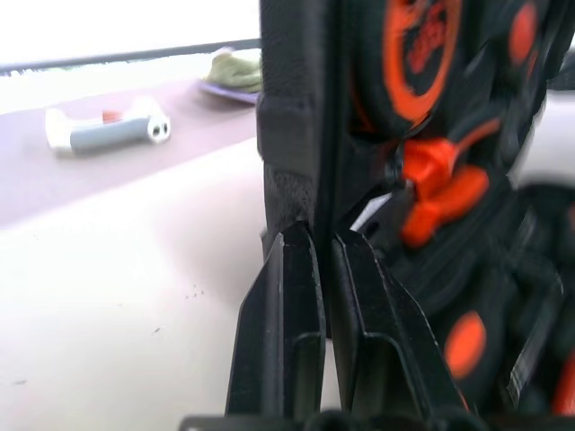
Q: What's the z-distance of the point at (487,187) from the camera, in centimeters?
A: Somewhere near 18.0 centimeters.
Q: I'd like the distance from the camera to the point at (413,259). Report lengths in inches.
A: About 5.8 inches.
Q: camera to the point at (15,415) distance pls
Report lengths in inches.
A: It's about 5.1 inches away.
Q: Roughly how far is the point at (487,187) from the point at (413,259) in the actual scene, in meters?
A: ~0.069 meters
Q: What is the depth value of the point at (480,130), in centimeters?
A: 15.9 centimeters.
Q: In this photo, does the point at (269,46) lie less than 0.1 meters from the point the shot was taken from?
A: yes
